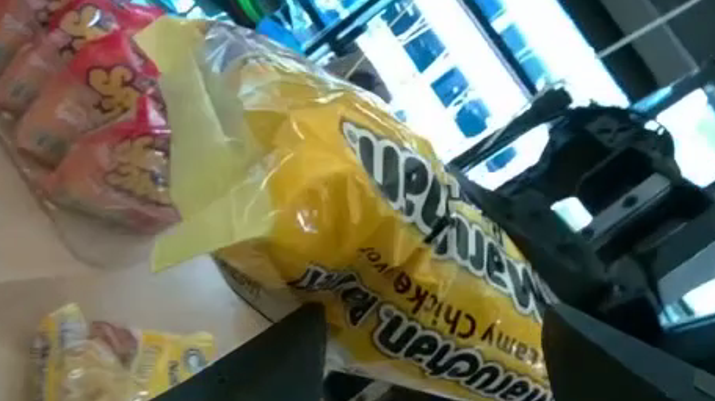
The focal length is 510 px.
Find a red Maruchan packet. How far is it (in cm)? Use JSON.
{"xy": [90, 94], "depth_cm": 38.0}
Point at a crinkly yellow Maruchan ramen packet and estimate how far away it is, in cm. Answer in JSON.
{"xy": [320, 202], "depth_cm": 8.9}
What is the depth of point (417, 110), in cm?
337.6
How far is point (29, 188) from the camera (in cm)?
37.6
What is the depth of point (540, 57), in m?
3.13
